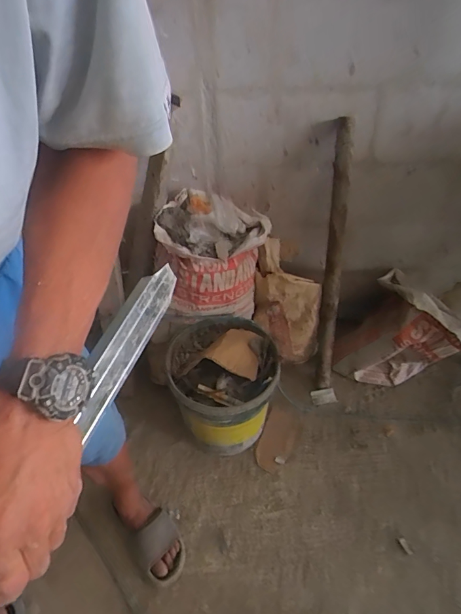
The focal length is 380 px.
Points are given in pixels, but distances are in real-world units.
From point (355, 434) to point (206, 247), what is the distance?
0.76 meters

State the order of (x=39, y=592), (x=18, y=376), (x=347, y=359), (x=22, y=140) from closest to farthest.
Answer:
1. (x=22, y=140)
2. (x=18, y=376)
3. (x=39, y=592)
4. (x=347, y=359)

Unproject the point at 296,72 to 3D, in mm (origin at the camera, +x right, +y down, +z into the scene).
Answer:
(180, -637, 1033)

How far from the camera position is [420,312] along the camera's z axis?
1.15 metres

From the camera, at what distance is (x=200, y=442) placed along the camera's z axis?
3.919ft

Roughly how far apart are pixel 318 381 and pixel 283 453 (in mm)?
307

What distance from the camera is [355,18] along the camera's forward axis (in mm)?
924

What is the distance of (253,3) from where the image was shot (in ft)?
2.99

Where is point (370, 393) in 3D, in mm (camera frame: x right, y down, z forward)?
(495, 304, 1343)

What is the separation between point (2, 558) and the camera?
0.27 meters

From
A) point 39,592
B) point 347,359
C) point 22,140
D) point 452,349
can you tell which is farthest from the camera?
point 347,359

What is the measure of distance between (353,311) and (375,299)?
0.13 m

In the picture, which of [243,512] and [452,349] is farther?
[452,349]

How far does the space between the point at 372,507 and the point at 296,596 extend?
0.31 meters

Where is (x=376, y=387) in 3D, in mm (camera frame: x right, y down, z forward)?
(517, 287, 1350)

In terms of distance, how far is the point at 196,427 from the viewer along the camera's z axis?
110.9 cm

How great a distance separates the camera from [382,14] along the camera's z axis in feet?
2.90

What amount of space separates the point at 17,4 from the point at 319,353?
1.23m

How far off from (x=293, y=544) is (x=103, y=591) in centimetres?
48.5

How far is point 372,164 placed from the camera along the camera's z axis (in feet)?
3.67

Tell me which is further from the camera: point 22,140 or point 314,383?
point 314,383

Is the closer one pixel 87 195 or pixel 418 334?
pixel 87 195

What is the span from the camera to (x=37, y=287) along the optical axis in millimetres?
307
